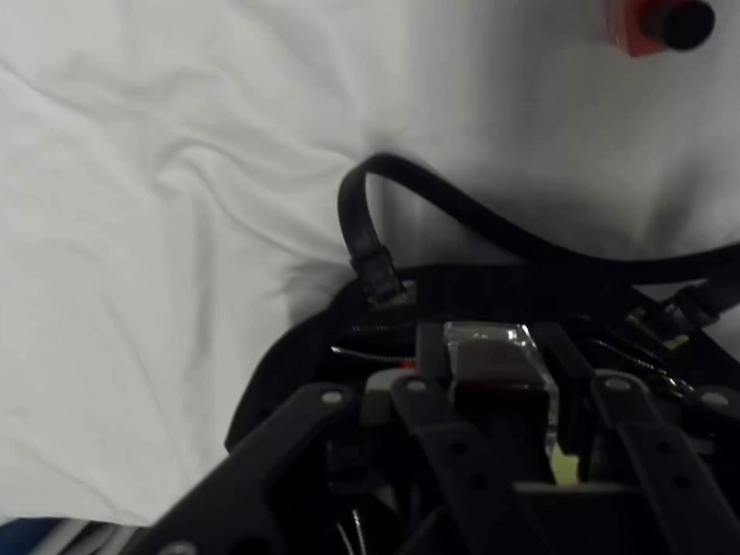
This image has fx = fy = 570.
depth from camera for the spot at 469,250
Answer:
The spot at 469,250 sits about 33.7 centimeters away.
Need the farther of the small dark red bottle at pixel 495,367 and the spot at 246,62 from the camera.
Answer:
The spot at 246,62 sits farther back.
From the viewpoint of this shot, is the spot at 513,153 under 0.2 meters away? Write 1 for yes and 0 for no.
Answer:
0
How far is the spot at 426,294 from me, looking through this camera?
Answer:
The depth is 28.0 centimeters.
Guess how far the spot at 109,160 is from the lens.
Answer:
35.2 centimeters or so.
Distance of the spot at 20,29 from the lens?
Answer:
Somewhere near 32.2 centimeters.
